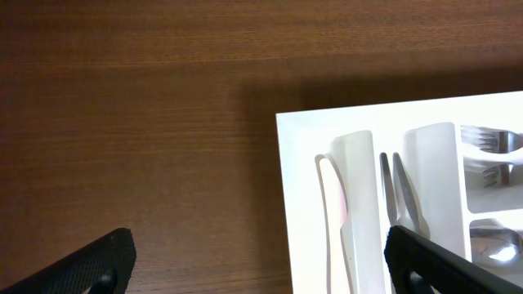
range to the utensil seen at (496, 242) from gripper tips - 33.7 cm
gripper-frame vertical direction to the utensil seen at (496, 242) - down
